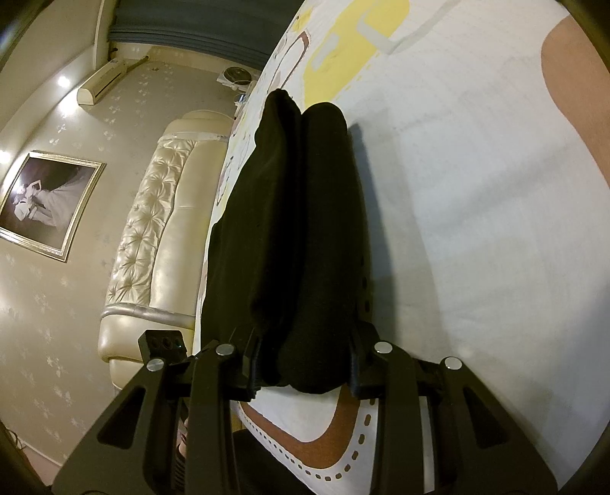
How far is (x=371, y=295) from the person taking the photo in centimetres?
10.5

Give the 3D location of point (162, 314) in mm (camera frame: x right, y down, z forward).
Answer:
(-704, 331, 974)

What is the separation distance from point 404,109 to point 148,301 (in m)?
1.278

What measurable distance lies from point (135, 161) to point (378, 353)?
7.025 ft

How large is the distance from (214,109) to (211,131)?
0.730 meters

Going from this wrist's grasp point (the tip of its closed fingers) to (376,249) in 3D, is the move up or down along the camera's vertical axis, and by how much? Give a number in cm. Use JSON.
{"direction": "up", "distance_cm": 3.5}

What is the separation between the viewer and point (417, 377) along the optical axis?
0.061m

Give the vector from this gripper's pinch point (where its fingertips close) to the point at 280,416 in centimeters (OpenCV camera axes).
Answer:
(-2.2, 10.1, 2.5)

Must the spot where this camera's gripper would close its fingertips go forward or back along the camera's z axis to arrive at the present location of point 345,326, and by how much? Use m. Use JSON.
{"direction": "back", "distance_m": 0.045}

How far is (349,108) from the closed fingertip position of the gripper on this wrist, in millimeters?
145

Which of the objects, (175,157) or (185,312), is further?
(175,157)

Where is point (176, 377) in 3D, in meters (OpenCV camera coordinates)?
(-0.044, 0.044, 0.062)

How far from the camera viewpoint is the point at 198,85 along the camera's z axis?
2.029 metres

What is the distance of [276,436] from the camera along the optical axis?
15.2cm

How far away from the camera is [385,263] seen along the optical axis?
0.332 feet

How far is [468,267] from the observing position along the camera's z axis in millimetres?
64

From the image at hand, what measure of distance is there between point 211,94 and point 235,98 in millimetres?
283

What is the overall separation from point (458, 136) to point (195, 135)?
180.5 cm

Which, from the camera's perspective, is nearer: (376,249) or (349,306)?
(349,306)

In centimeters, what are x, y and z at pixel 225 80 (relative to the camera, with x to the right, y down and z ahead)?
(-87.4, -181.6, 197.4)

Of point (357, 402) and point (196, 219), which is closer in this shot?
point (357, 402)

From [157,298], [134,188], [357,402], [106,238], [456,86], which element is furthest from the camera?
[134,188]

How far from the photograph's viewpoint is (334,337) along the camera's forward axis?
0.081 m

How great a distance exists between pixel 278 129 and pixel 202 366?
4.48 inches

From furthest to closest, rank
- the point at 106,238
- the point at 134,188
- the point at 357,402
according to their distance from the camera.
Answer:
the point at 134,188, the point at 106,238, the point at 357,402

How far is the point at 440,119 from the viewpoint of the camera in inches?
3.14

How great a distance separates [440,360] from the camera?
6.6 centimetres
